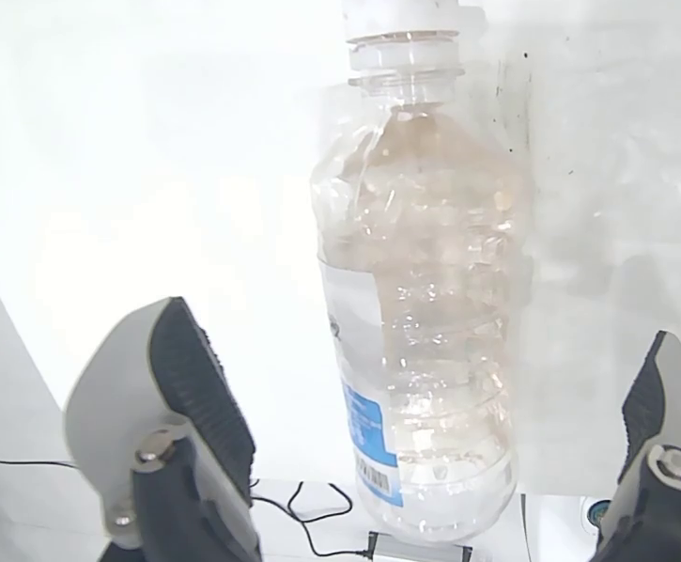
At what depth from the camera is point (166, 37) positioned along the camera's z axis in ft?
0.56

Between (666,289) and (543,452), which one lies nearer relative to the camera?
(666,289)

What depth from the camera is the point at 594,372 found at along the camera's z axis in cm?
17.9

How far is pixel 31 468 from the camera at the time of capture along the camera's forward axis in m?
1.42

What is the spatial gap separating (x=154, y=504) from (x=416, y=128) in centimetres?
13.5

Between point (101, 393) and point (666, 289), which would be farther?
point (666, 289)

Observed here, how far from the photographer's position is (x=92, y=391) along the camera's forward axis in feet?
0.32

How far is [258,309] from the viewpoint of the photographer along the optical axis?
0.694 feet

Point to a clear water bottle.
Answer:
(419, 342)

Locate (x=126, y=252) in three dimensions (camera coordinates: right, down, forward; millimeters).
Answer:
(-94, -12, 217)

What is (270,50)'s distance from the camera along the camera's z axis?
16.2 centimetres

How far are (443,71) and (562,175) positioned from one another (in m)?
0.05

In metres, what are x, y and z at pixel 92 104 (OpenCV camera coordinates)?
(-0.094, -0.067, 0.190)

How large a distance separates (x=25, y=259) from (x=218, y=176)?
4.54 inches

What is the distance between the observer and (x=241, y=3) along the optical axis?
0.16 metres

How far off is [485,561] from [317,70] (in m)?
1.35

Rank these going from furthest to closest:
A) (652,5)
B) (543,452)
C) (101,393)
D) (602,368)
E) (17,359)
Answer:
(17,359), (543,452), (602,368), (652,5), (101,393)

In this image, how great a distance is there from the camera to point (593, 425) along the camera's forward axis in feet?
0.62
